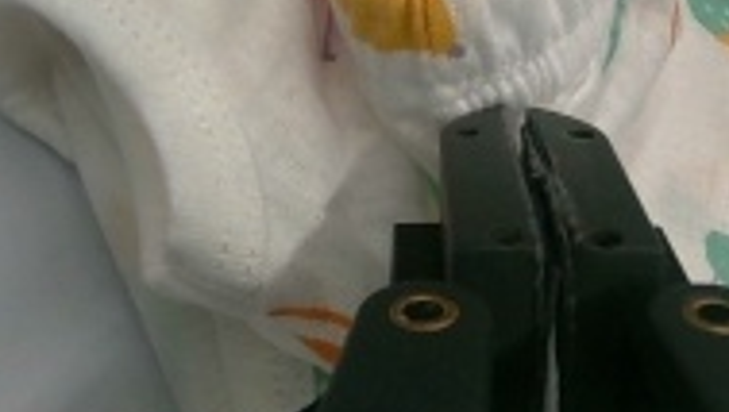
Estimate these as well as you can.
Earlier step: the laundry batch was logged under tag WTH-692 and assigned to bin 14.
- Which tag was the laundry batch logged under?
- WTH-692
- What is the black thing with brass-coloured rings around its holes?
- The robot's gripper
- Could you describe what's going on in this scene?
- A black two-jawed gripper is over some soft white fabric, with its tips by a gathered edge. Some of the fabric is printed with colourful shapes, and a plain grey-blue surface shows at the left.
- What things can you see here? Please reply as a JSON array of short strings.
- ["white fabric with colourful printed shapes", "plain white fabric with stitched edges", "black gripper", "smooth grey-blue surface"]
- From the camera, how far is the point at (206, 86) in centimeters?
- 10 centimeters
